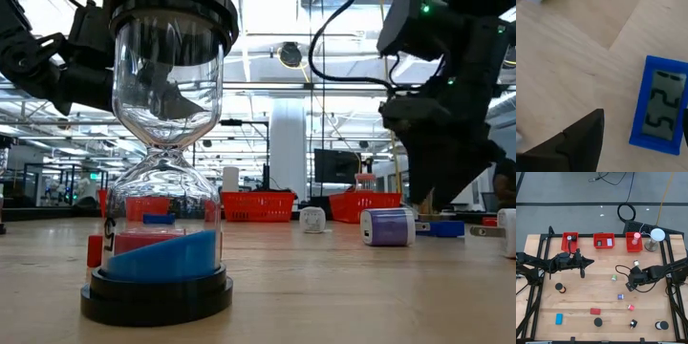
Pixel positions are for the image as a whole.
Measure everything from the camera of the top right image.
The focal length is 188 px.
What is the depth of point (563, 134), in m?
0.072
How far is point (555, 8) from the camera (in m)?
0.150
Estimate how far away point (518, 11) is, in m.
0.155
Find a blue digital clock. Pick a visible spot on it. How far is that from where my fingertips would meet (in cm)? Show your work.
Where the fingertips would meet: at (643, 115), depth ~ 10.9 cm
Blue digital clock: at (664, 104), depth ~ 12.8 cm
Ahead = object depth - fingertip depth = 12.8 - 10.9 = 1.9 cm
Right of the fingertips ~ 1.6 cm
Down from the fingertips ~ -0.5 cm
Total distance = sqrt(ahead**2 + right**2 + down**2) = sqrt(1.9**2 + 1.6**2 + (-0.5)**2) = 2.5 cm
